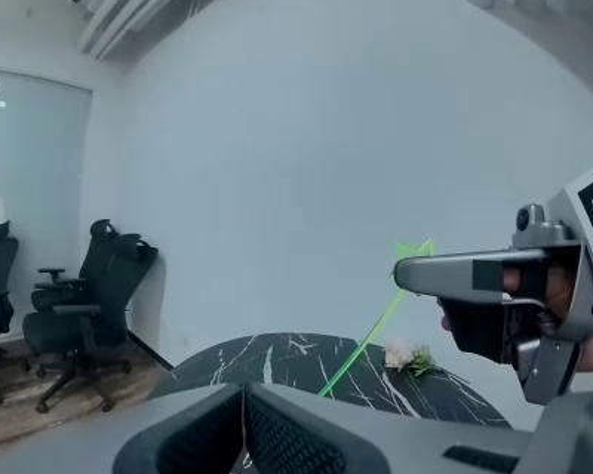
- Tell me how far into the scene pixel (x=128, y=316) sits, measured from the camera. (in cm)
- Roughly 156.1 centimetres.
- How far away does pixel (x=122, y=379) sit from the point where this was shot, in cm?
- Roughly 103.3 centimetres.
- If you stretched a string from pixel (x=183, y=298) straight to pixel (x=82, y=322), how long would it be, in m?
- Roughly 0.598 metres.
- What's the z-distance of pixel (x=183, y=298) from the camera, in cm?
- Roughly 120.9 centimetres.
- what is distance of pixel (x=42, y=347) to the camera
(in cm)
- Roughly 55.4 centimetres.
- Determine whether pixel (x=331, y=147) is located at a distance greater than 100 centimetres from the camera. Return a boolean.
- False
